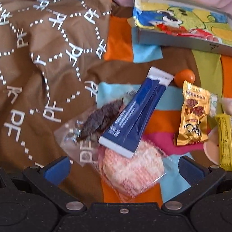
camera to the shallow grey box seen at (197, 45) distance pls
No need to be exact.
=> 30 centimeters.
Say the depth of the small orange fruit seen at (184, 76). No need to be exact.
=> 26 centimeters.
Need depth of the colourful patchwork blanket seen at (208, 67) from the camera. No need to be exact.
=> 30 centimeters.
